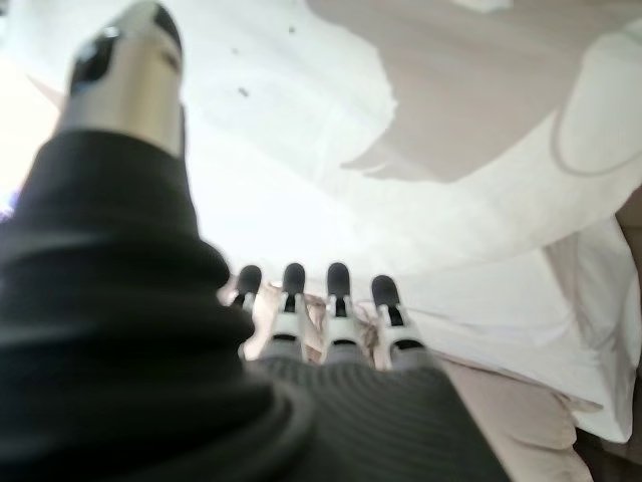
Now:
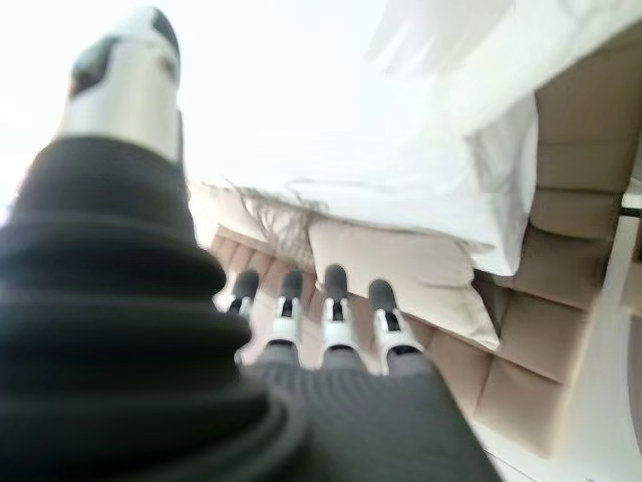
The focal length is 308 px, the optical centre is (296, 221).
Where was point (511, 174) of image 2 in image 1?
[615, 329]
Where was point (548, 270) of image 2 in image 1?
out of view
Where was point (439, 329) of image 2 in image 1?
out of view
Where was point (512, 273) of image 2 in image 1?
[624, 439]
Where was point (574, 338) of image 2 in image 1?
out of view
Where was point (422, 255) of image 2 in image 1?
[512, 404]
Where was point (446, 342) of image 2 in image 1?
out of view
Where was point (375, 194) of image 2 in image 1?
[455, 327]
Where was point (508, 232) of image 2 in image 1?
[617, 392]
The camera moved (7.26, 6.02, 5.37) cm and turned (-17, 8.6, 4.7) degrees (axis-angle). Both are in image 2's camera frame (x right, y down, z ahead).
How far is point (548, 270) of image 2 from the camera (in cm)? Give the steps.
Same point in image 1: out of view, so can't triangulate
Depth ≈ 92.0 cm
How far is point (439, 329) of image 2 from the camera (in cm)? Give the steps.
Same point in image 1: out of view, so can't triangulate
Depth ≈ 109.7 cm
